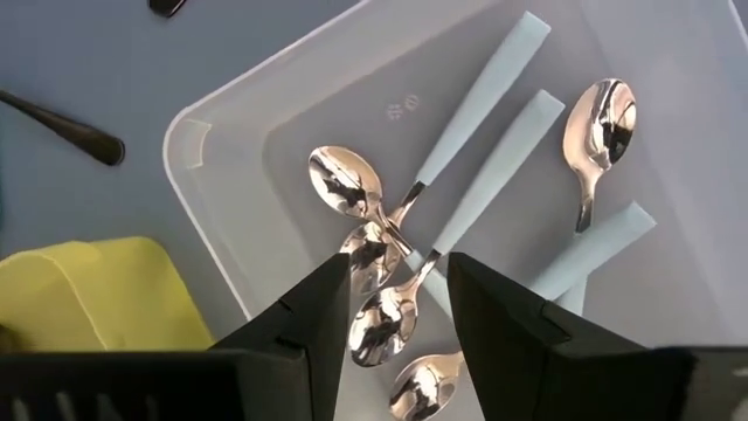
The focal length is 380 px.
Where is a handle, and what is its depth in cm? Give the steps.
Position in the image: (523, 41)
Edges: (469, 92), (491, 109)
Span in the image = sqrt((491 - 469)**2 + (109 - 92)**2) = 28 px
Actual span ~ 1.3 cm
Depth = focal length * actual span / span in the image = 380 * 1.3 / 28 = 17.6 cm
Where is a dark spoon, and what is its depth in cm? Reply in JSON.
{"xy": [97, 144], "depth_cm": 21.3}
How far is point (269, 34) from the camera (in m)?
0.192
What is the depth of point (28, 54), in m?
0.213
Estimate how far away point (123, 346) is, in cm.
16.5
